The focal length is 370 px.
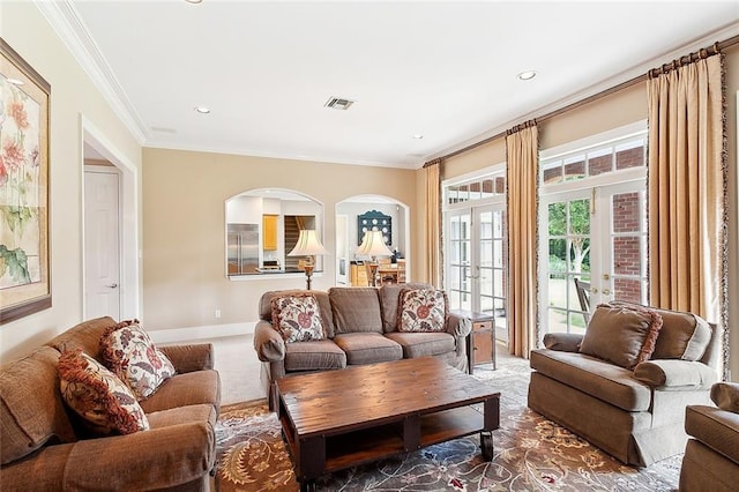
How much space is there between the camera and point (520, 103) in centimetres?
399

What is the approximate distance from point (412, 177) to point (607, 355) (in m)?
4.75

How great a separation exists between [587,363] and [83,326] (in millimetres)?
3287

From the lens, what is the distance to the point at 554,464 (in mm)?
2252

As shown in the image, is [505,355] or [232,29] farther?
[505,355]

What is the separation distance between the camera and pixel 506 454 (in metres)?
2.36

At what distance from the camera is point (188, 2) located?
2.29 m

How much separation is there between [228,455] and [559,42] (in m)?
3.71

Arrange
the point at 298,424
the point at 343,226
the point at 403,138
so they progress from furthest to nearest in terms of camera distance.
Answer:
1. the point at 343,226
2. the point at 403,138
3. the point at 298,424

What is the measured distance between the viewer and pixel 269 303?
371 cm

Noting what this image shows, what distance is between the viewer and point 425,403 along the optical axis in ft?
7.07

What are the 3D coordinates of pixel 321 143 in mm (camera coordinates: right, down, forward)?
(-699, -1492, 5414)

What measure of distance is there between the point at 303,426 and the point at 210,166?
461 cm

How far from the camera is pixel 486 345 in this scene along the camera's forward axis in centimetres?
403

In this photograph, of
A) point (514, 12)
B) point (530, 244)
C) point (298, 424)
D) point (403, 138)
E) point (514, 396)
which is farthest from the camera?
point (403, 138)

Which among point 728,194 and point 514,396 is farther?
point 514,396

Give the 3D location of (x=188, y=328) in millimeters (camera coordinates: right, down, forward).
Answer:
(-2617, 1195, 5371)

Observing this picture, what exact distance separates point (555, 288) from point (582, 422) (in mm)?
1981

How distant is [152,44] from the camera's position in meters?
2.75

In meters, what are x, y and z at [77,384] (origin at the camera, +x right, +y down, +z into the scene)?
(-1.21, 0.57, 1.54)

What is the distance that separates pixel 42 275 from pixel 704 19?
4.52 metres

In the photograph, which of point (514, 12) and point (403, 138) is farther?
point (403, 138)

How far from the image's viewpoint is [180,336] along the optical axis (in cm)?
532
